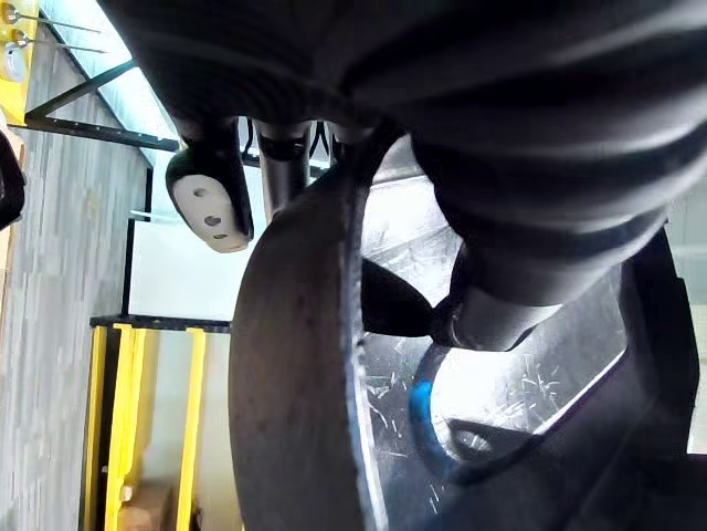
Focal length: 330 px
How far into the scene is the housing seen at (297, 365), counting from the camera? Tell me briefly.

The housing seen at (297, 365) appears at a camera distance of 2.9in.

